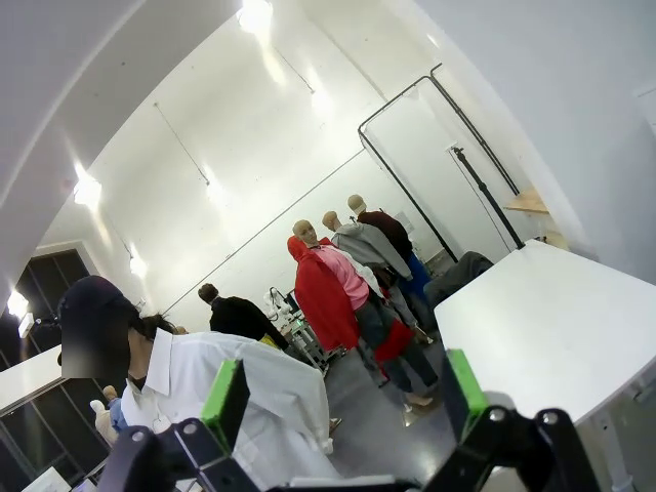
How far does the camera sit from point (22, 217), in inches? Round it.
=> From the viewpoint of this photo, point (22, 217) is 80 in away.
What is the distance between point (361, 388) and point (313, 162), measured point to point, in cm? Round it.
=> The distance separating point (361, 388) and point (313, 162) is roughly 316 cm.
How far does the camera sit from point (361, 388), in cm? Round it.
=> Point (361, 388) is at a depth of 352 cm.
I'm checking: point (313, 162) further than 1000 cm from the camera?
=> no
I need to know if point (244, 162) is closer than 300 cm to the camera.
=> no
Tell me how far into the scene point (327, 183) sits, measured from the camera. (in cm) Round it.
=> The depth of point (327, 183) is 511 cm.
